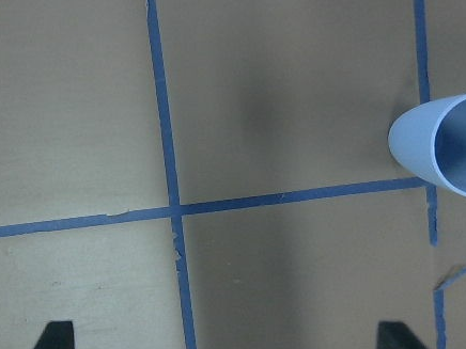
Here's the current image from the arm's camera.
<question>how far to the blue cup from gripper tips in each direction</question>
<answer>right: 23.6 cm, then up: 3.6 cm, then forward: 29.6 cm</answer>
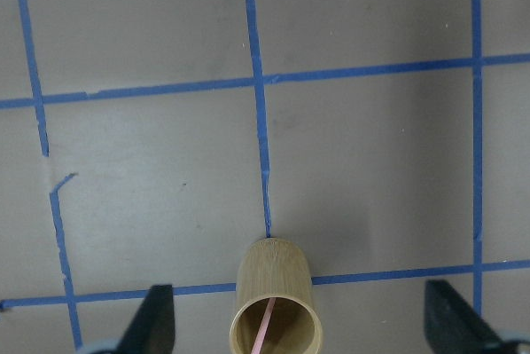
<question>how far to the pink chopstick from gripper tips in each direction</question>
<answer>left: 1.9 cm, then down: 15.0 cm, then forward: 20.6 cm</answer>
